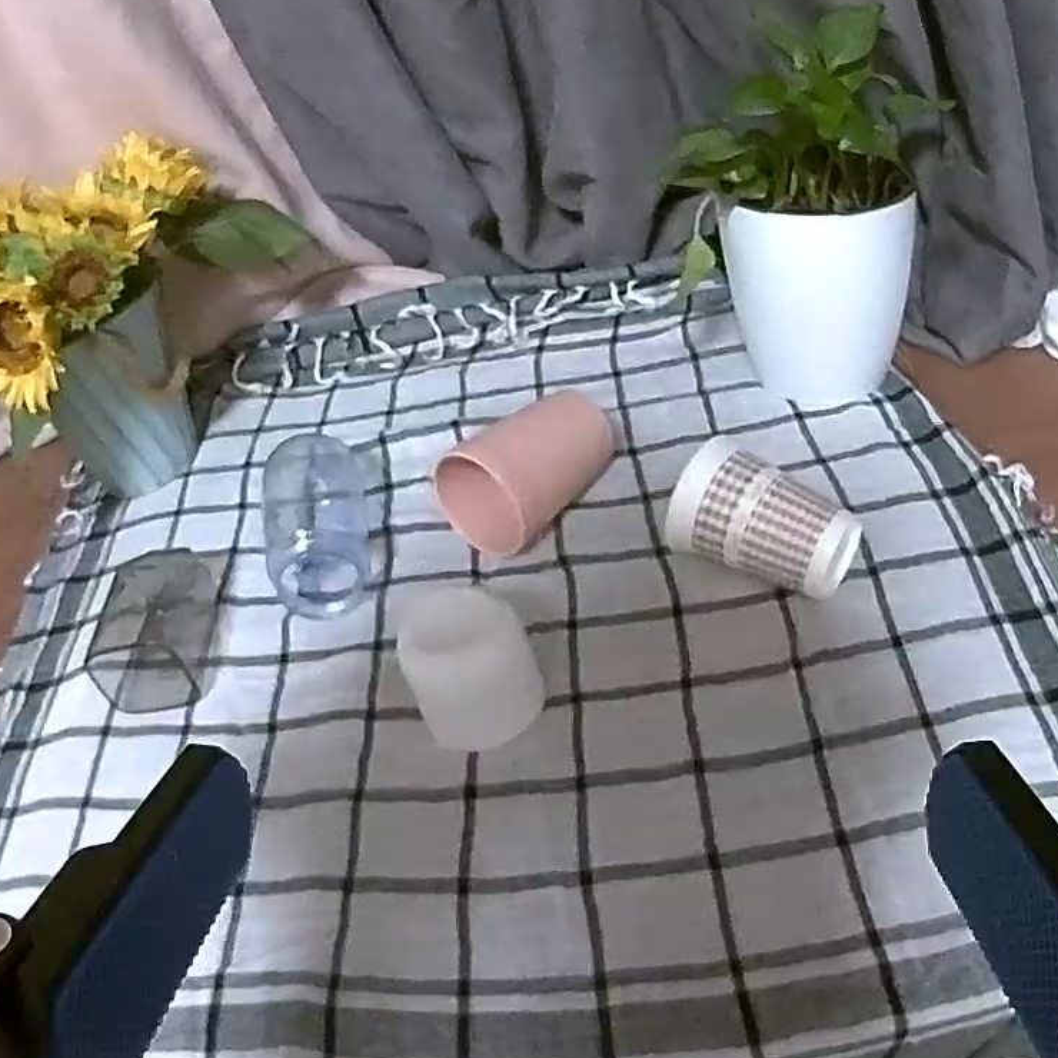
To bring the frosted white cup located at (x=468, y=661) into the middle of the view after focusing on the potted plant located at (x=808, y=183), should I tell the operator to pan left or right? Format: JSON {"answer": "left"}
Suppose a caption reads 'the frosted white cup located at (x=468, y=661) appears on the right side of the potted plant'. Is the caption in error? Format: JSON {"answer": "yes"}
Is the sunflower pot located at (x=117, y=409)'s pixel x-coordinate less than half the image width? Format: JSON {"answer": "yes"}
After a pan to centre the sunflower pot located at (x=117, y=409) that stops halfway, on which side of centre does the sunflower pot located at (x=117, y=409) remain, left or right? Format: JSON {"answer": "left"}
If someone viewed this photo upside down, would the frosted white cup located at (x=468, y=661) look lower than the pink cup located at (x=515, y=473) to them? Format: JSON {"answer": "no"}
